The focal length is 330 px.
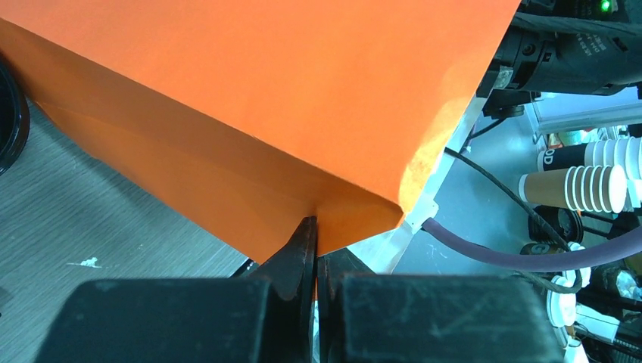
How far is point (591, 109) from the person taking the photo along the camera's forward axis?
27.51 inches

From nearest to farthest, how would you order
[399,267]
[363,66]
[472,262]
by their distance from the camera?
[363,66] < [399,267] < [472,262]

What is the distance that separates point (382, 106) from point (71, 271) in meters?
0.29

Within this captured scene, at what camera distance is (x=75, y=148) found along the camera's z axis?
26.4 cm

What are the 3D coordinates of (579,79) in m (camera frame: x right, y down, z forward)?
(0.134, -0.054, 0.167)

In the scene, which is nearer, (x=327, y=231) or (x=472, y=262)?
(x=327, y=231)

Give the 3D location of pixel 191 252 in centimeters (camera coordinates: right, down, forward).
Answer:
(-12.5, 6.7, 31.7)

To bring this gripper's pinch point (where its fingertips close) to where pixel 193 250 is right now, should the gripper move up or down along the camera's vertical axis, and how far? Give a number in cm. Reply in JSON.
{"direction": "down", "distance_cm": 4.8}

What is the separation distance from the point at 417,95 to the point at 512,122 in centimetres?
72.7

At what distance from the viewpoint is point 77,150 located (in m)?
0.27

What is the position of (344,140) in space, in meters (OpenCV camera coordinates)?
(0.007, -0.013, 0.099)

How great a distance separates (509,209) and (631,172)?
21.7cm

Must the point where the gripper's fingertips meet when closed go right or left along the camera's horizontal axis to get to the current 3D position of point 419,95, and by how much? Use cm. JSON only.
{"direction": "right", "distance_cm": 3.2}

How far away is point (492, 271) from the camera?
25.44 inches

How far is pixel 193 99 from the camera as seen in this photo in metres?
0.12

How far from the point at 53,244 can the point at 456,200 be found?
1.811 feet

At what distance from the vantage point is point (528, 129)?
2.450 feet

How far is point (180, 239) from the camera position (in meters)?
0.31

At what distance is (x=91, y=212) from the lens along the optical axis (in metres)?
0.27

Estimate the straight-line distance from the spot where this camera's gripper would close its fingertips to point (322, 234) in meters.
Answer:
0.03

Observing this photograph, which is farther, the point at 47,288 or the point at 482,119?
the point at 482,119

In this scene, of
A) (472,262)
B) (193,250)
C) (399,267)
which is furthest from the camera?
(472,262)

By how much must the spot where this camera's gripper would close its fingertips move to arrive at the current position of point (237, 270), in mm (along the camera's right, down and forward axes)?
(-86, 74, 195)

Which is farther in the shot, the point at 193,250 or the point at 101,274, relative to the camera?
the point at 193,250

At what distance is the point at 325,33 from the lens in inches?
4.35

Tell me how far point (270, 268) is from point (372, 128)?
50 millimetres
